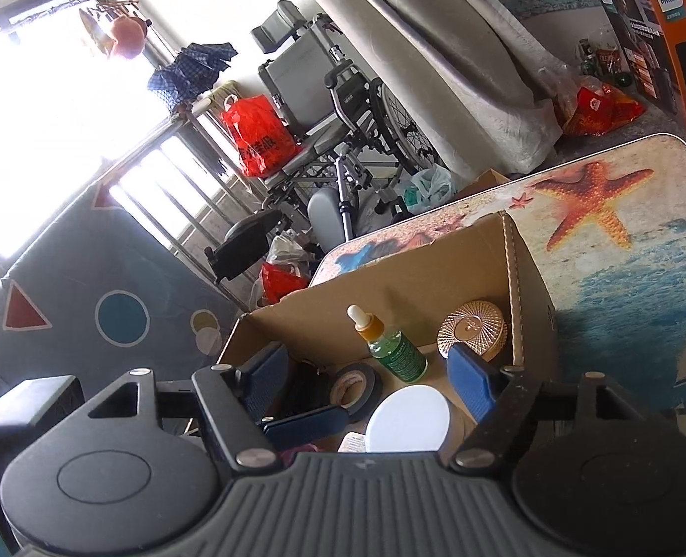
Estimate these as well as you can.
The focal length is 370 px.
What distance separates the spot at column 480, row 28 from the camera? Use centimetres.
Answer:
About 91.5 centimetres.
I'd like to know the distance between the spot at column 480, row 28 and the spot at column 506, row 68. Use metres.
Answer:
About 0.167 metres.
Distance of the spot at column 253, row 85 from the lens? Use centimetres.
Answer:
About 187.5 centimetres.
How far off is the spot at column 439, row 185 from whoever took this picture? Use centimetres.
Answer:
About 124.9 centimetres.
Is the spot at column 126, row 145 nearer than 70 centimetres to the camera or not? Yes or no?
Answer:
No.
